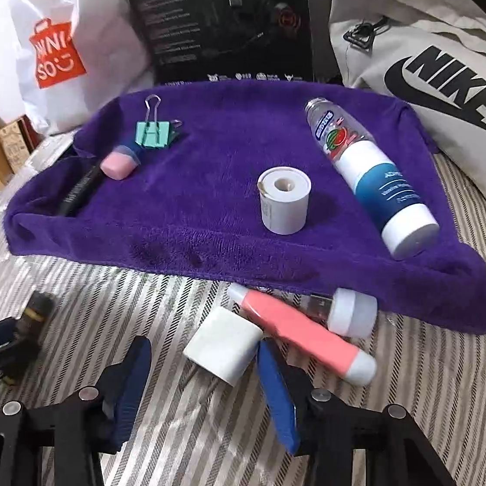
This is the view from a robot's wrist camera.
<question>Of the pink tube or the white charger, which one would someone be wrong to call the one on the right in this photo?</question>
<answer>The white charger</answer>
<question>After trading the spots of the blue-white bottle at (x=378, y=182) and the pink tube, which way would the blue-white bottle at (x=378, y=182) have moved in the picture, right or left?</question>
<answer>Left</answer>
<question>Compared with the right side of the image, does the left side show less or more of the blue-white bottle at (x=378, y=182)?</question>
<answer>Less</answer>
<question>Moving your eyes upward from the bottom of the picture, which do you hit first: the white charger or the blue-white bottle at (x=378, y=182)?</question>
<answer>The white charger</answer>
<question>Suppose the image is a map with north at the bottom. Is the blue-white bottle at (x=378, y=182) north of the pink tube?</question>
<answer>No</answer>
